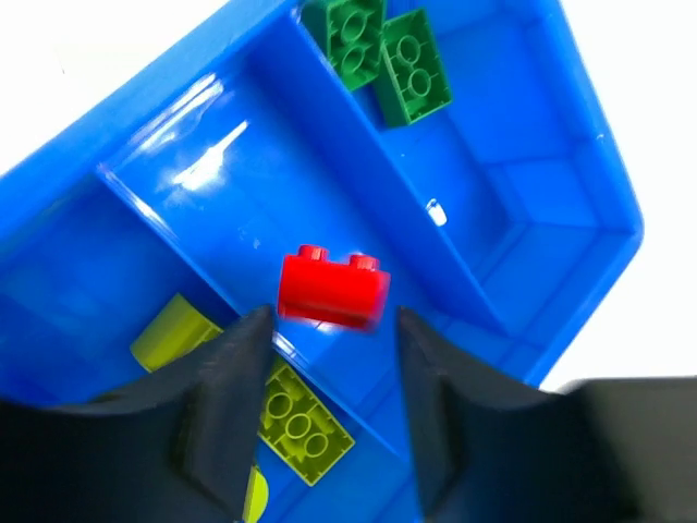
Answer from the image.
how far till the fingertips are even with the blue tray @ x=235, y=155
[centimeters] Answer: 8.3 cm ahead.
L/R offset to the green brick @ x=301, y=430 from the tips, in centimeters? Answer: 1.9 cm left, roughly.
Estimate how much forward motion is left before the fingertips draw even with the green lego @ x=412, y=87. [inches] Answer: 4.7 in along the approach axis.
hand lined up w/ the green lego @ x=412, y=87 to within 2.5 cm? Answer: No
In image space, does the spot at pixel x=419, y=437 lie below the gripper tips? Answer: Yes.
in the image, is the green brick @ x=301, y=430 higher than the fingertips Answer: No.
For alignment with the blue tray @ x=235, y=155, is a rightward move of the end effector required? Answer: No
